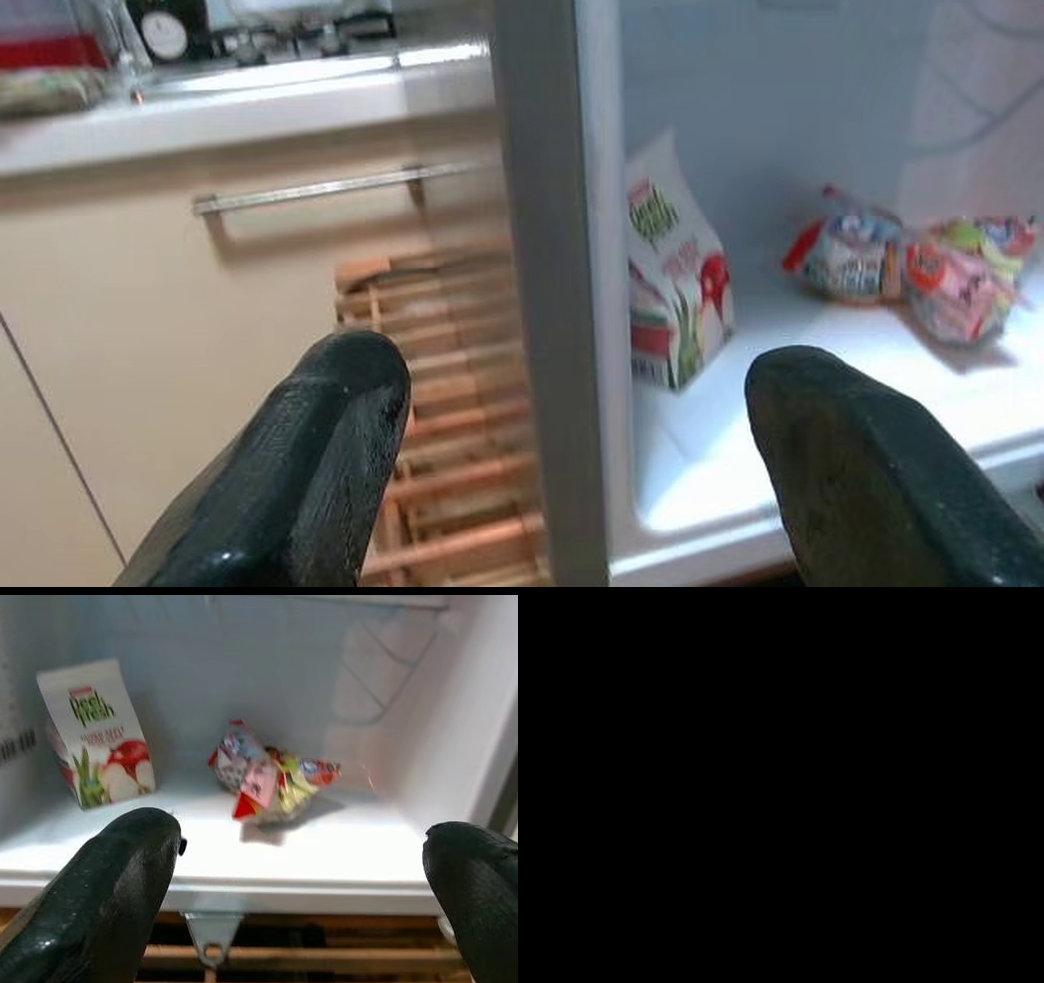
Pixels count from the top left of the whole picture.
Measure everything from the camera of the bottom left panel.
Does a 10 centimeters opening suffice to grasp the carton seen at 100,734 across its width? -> Yes
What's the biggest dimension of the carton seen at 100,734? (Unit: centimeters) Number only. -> 11.8
